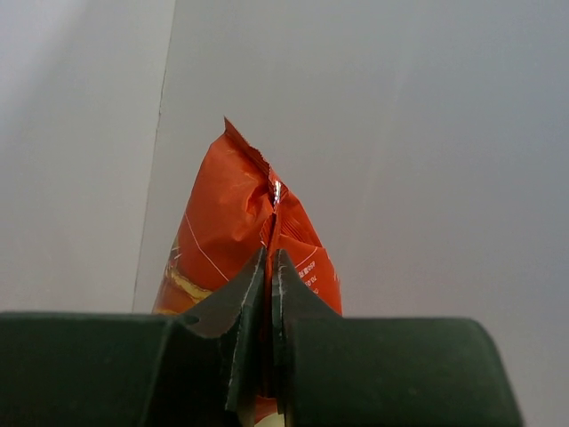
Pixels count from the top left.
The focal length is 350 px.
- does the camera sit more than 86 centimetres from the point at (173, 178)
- No.
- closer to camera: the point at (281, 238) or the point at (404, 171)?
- The point at (281, 238).
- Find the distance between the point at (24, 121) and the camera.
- ~43.2 centimetres.
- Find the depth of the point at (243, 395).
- ~6.4 centimetres.
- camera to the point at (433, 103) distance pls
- ~44.2 centimetres.
